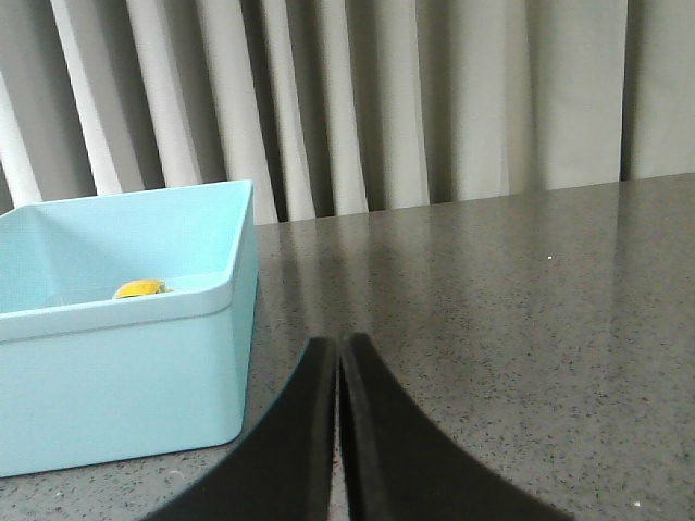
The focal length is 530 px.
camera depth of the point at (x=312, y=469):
3in
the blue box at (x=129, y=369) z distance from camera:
11in
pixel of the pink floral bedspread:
not visible
